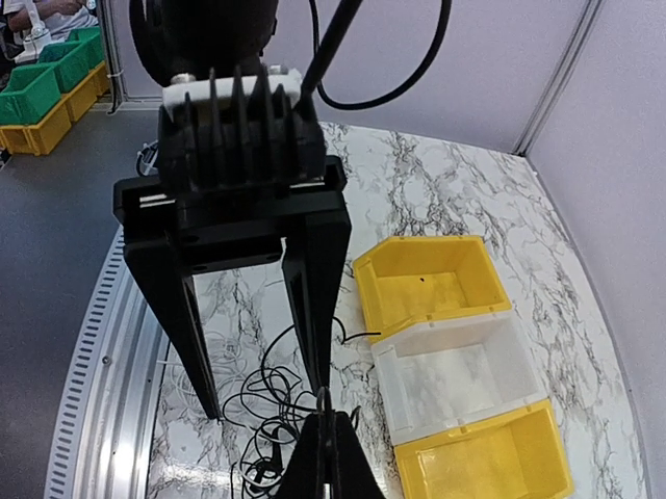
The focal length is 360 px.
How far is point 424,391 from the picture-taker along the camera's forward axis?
1.317 ft

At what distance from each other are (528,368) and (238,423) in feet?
1.097

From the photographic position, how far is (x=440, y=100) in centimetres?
76.1

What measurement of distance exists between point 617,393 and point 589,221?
0.351m

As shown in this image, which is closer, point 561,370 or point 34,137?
point 561,370

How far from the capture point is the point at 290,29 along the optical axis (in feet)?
2.106

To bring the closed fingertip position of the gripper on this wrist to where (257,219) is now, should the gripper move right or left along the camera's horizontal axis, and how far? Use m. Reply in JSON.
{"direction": "left", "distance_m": 0.027}

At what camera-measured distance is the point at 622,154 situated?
50.5 centimetres

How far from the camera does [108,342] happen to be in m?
0.380

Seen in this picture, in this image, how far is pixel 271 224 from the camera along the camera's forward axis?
14.0 centimetres

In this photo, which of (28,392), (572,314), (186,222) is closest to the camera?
(186,222)

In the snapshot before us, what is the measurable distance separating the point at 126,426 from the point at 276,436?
6.72 inches

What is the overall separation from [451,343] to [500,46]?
645 millimetres

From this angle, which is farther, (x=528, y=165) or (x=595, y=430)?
(x=528, y=165)

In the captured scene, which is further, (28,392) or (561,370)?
(561,370)

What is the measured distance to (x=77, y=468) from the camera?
0.915 feet

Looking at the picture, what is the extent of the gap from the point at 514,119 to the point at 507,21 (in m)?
0.264

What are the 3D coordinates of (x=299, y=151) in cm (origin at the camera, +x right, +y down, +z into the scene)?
(-0.5, -1.9, 6.9)

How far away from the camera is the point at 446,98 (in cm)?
75.6

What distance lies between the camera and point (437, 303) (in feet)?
1.591

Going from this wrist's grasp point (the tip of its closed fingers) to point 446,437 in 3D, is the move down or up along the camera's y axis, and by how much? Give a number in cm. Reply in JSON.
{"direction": "down", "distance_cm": 13.1}

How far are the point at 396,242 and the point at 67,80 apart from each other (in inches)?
29.11

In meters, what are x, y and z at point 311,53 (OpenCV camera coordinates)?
(-0.027, -0.409, 0.685)

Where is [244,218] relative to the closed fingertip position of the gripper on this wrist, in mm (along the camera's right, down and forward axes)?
(-32, -62, 40)

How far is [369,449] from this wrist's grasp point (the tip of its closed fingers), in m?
0.315

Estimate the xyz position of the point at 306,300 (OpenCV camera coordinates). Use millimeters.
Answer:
(-7, 22, 146)

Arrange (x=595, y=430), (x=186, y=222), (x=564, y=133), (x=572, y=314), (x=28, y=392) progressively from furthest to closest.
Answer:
(x=564, y=133) → (x=572, y=314) → (x=595, y=430) → (x=28, y=392) → (x=186, y=222)
